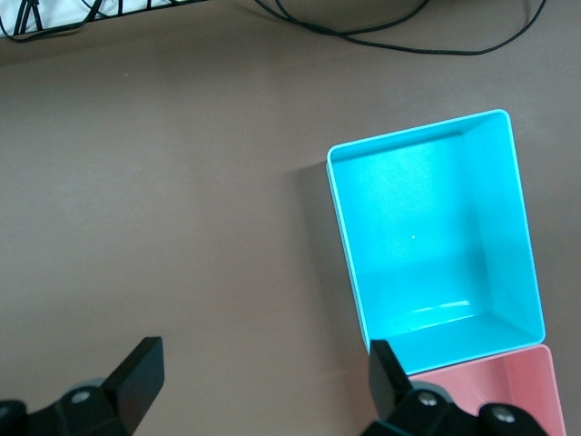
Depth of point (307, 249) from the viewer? 21.9 inches
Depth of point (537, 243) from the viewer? 22.3 inches
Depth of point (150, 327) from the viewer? 22.0 inches
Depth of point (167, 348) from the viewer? 22.1 inches
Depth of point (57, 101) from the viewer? 20.8 inches
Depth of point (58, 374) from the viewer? 22.1 inches
